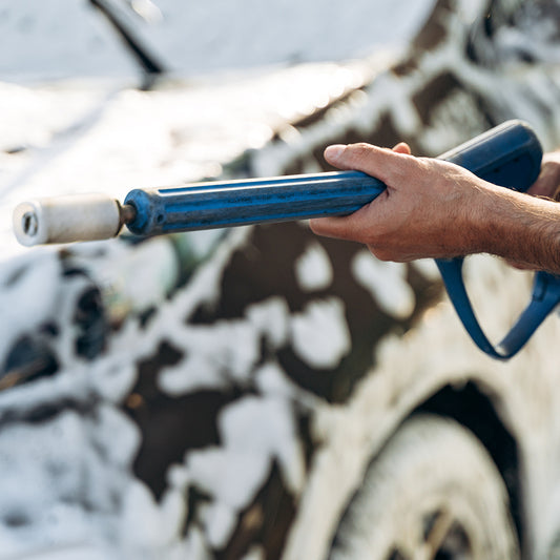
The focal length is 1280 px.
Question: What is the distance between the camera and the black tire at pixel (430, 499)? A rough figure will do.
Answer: 310 cm

